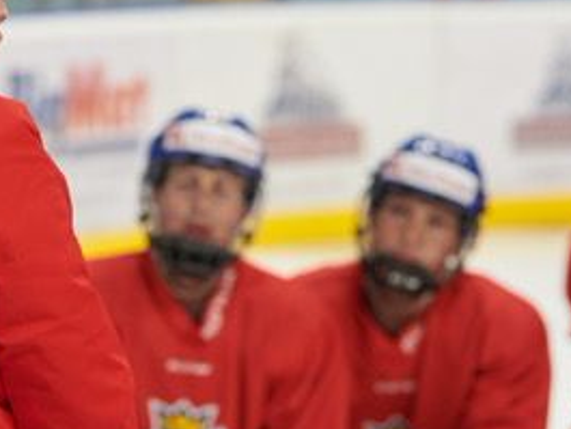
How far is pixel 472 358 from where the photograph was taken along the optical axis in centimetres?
724

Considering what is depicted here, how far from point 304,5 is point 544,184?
44.8 inches

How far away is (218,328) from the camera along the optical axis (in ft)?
22.5

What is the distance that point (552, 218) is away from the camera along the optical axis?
18.9 m

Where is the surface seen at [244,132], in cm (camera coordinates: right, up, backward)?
(-6, 11, -702)

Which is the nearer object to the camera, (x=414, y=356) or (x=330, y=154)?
(x=414, y=356)

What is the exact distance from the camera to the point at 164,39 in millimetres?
16936

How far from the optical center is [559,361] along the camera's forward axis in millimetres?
13590

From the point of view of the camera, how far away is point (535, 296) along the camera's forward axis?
15614 mm

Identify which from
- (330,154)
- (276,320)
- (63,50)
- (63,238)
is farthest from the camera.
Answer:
(330,154)

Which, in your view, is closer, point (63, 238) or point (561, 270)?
point (63, 238)

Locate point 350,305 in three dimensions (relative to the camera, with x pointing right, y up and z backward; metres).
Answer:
(0.09, -0.13, -7.37)

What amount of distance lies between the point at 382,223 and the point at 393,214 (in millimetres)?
30

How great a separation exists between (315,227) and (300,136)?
0.35m

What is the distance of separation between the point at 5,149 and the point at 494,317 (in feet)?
12.5

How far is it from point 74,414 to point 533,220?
50.4 feet

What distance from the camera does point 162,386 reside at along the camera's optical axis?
22.6ft

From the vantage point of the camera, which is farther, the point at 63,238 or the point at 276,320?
the point at 276,320

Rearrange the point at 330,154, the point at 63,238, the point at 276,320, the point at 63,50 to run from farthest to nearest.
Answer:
the point at 330,154
the point at 63,50
the point at 276,320
the point at 63,238

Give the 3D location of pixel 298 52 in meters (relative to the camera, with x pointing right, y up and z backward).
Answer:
(0.05, 0.58, -18.27)

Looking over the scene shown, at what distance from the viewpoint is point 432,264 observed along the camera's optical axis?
715 cm

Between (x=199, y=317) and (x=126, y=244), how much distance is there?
8.81 meters

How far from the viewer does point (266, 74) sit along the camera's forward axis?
709 inches
